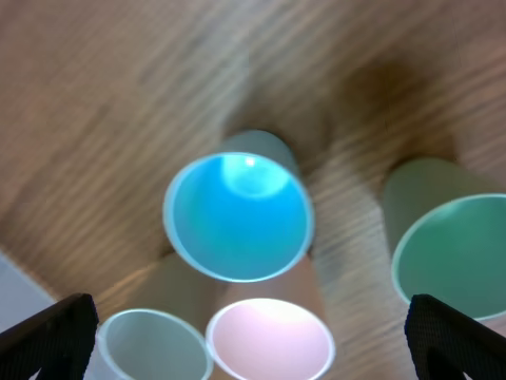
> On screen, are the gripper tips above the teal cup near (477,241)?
No
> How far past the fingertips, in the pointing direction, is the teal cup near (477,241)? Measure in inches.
4.2 inches
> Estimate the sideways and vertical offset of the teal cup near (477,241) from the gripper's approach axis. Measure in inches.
Right: 5.6 inches, down: 1.8 inches
